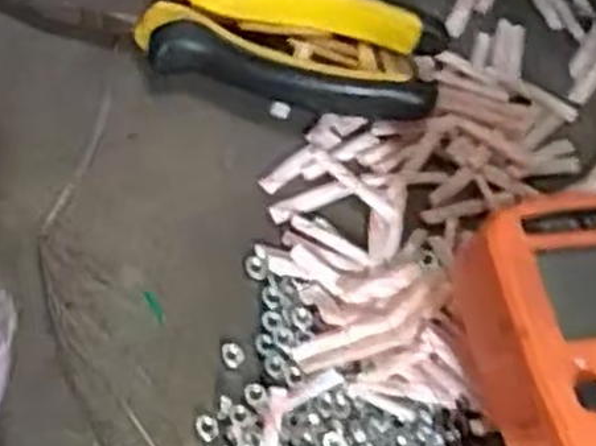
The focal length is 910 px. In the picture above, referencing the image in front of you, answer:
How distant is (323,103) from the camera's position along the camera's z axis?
0.328 metres

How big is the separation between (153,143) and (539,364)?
0.495 ft

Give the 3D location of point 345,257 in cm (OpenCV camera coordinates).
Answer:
(1.4, 1.2, 31.3)

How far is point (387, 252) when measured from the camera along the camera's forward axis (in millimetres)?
318

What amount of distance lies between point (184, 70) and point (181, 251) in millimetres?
68

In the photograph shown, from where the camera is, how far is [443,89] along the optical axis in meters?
0.348

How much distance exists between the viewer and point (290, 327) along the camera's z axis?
0.972 ft

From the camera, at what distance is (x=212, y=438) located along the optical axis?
0.907 ft

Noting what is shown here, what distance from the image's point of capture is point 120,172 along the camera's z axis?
31.2cm

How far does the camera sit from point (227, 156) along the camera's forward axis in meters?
0.324

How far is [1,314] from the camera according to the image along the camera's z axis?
221 mm

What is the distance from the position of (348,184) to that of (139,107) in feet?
0.258

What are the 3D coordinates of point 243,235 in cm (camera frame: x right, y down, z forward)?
(-2.0, 0.5, 31.1)

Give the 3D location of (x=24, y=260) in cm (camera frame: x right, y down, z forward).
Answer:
(-9.1, 1.2, 29.1)

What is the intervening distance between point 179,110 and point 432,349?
0.122 meters

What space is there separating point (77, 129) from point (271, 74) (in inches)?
2.78

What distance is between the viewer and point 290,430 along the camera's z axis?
279 mm

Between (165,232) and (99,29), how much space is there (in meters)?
0.081
